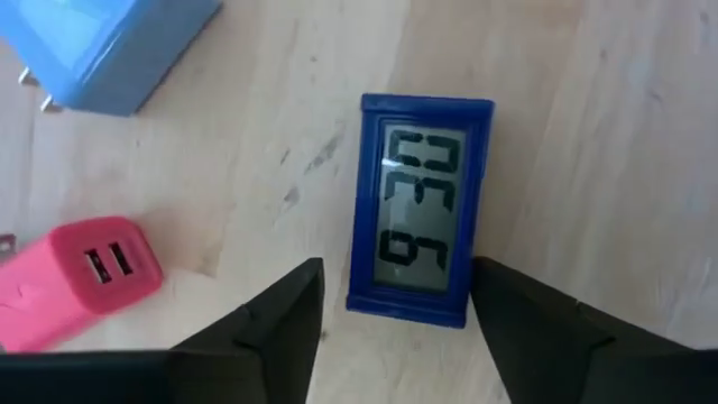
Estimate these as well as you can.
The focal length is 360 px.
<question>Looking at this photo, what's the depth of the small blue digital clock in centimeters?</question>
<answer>10</answer>
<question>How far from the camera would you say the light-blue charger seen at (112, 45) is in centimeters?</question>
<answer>11</answer>
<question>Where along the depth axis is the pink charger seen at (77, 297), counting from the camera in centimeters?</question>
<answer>11</answer>
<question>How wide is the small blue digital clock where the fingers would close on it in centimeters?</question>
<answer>3</answer>
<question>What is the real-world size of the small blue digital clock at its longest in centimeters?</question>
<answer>6</answer>
